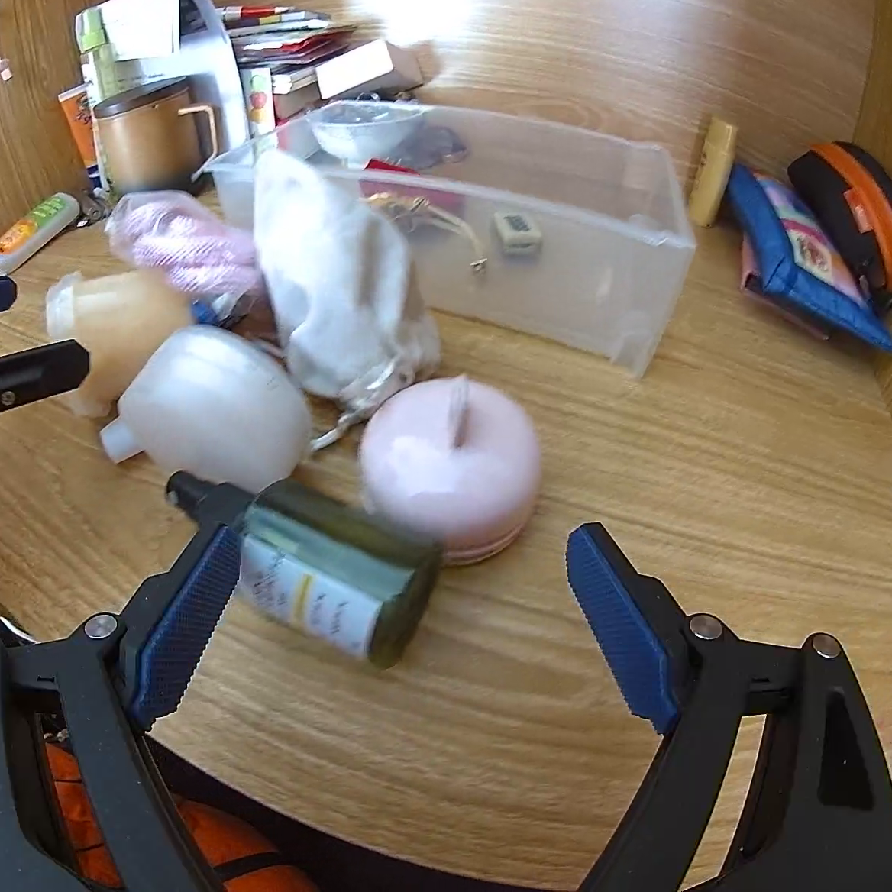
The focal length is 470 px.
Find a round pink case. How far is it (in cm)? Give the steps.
Pixel: (453, 464)
Endpoints: (376, 411), (531, 515)
Apparent size = √((531 - 376)² + (515 - 411)²) = 187 px
Physical size ≈ 6.0 cm
Distance from the camera = focal length × physical size / apparent size = 470 × 6.0 / 187 = 15.1 cm
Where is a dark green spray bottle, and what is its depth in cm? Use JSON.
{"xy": [331, 572], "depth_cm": 11.5}
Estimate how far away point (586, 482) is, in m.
0.176
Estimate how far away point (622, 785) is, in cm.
9.8
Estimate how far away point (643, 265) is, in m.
0.173
